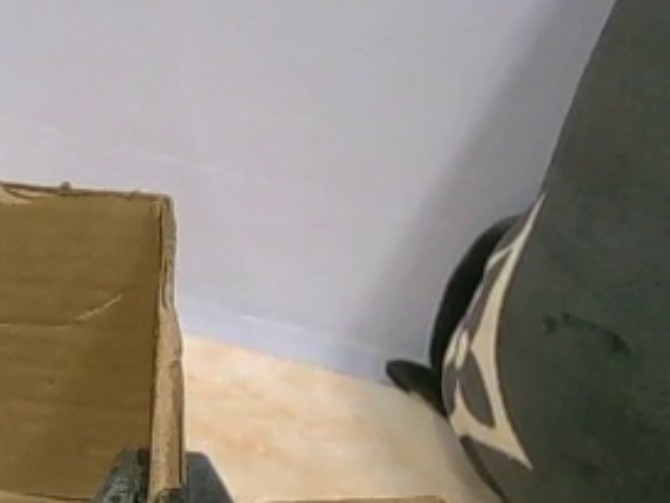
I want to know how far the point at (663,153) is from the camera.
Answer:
around 37.9 cm
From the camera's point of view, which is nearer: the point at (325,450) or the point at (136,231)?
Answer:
the point at (136,231)
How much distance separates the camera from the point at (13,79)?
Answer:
around 53.1 cm
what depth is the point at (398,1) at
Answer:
around 50.4 cm
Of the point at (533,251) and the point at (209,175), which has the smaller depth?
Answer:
the point at (533,251)
